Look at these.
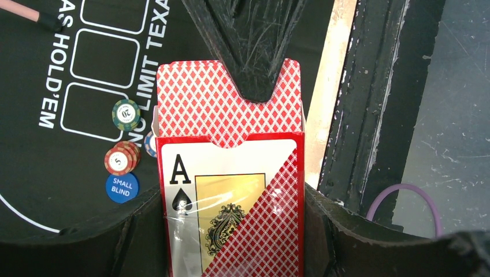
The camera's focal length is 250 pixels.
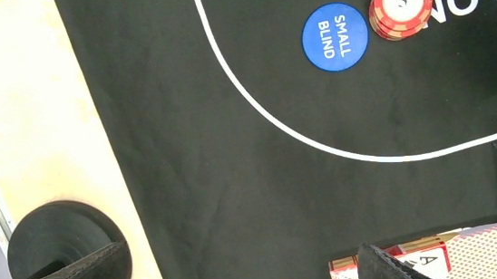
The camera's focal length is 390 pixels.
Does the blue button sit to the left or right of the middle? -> right
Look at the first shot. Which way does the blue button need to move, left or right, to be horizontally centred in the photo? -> right
